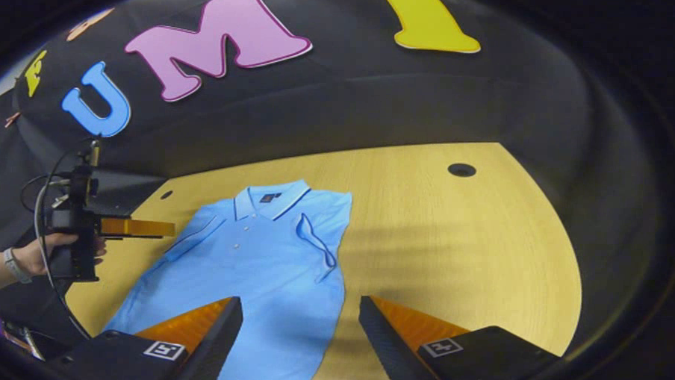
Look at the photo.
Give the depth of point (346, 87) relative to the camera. 43.3 centimeters.
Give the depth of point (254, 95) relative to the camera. 44.3 centimeters.
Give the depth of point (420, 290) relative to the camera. 24.9 centimeters.
